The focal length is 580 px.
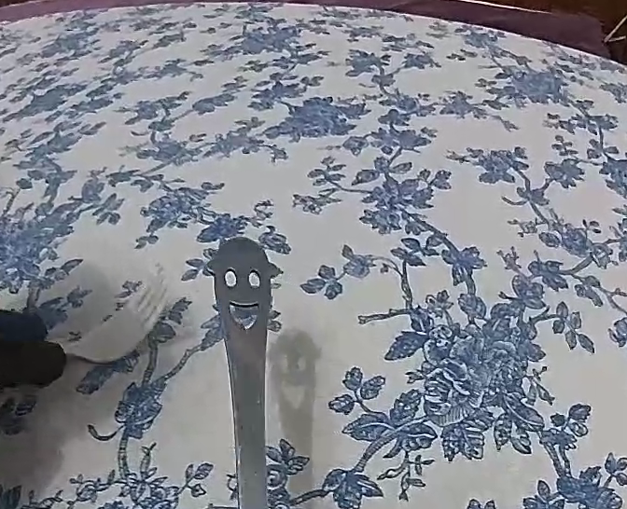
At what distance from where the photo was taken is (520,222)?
0.280 meters

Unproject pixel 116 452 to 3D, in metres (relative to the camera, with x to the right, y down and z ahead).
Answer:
(-0.068, 0.066, 0.180)

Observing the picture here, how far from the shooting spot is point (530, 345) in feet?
0.711

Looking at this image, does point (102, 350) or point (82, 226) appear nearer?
point (102, 350)

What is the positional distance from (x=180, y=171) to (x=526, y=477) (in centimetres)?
23.9

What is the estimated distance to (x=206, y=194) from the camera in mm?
299

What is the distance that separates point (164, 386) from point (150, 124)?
0.740ft

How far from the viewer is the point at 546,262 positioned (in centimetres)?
25.6

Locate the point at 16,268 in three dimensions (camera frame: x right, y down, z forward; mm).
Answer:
(-146, 0, 261)

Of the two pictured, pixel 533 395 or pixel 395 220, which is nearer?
pixel 533 395

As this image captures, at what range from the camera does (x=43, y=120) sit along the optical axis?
1.316 feet

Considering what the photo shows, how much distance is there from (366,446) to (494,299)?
0.304ft

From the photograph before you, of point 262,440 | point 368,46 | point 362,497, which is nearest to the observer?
point 262,440

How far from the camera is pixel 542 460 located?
0.177m

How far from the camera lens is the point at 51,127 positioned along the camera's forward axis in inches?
15.27

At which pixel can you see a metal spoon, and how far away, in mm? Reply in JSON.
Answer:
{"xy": [249, 368], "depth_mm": 143}

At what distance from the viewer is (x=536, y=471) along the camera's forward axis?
0.173 m

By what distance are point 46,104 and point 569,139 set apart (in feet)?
1.273
